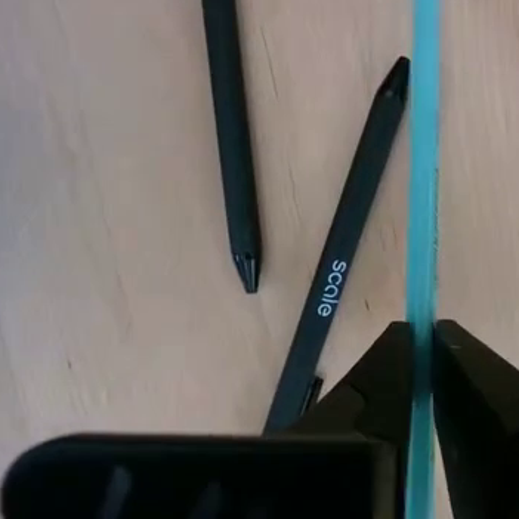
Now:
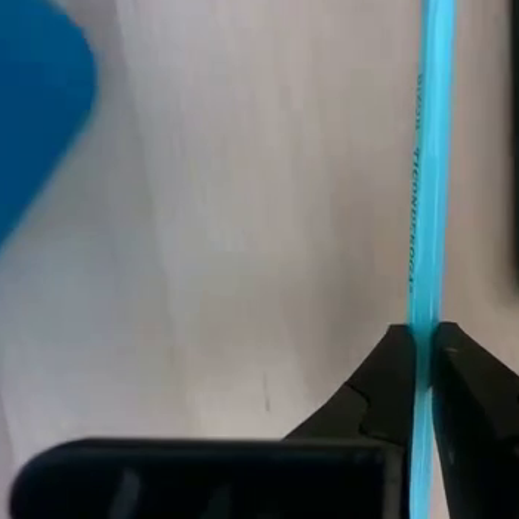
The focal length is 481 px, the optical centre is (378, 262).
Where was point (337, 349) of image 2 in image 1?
[113, 320]
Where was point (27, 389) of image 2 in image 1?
out of view
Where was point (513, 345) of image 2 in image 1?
[238, 314]
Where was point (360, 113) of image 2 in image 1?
[114, 144]
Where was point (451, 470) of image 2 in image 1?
on the gripper
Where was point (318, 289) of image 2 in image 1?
[95, 276]
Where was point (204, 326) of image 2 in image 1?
[19, 305]
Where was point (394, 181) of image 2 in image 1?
[141, 194]
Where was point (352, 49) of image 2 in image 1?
[105, 97]
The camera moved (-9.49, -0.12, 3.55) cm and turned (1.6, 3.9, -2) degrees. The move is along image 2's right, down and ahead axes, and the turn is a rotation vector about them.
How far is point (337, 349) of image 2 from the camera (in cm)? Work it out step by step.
Match in image 1: (113, 320)
Lens distortion: small
Without the rotation = (113, 320) rotated by (-1.6, -3.9, 2) degrees = (65, 326)
Parallax in x = 65 − 337 = -272 px
Pixels from centre = 65 − 378 = -313 px
Depth = (focal length × move right − pixels from centre × move ahead) / parallax = (481 × (-9.49) − (-313) × 3.55) / (-272) = (-4564.69 − (-1111.15)) / (-272) = -3453.54 / (-272) = 12.7 cm
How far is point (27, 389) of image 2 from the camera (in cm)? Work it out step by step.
Match in image 1: out of view, so can't triangulate
Depth by eye ≈ 12.6 cm
